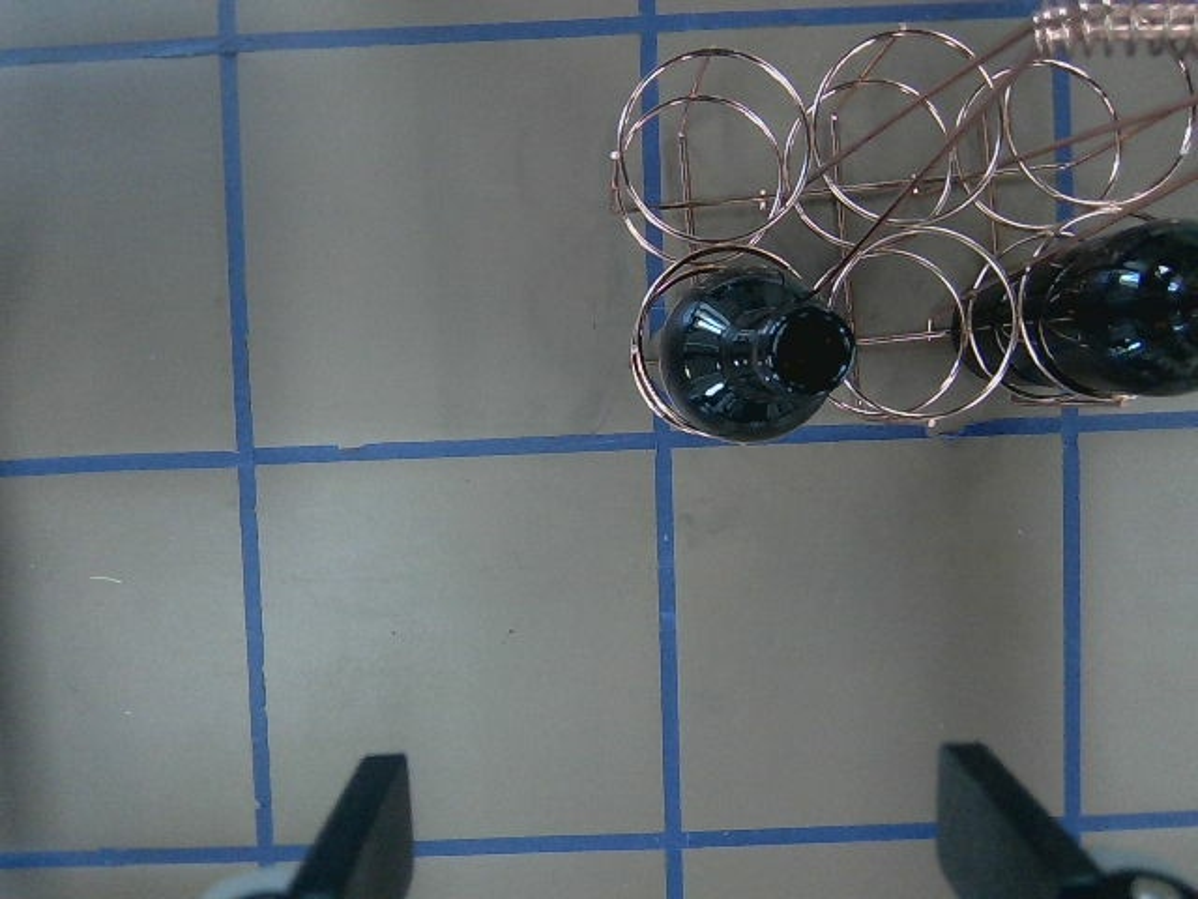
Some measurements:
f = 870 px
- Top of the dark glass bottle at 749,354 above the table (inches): 10
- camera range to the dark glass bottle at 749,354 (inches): 11
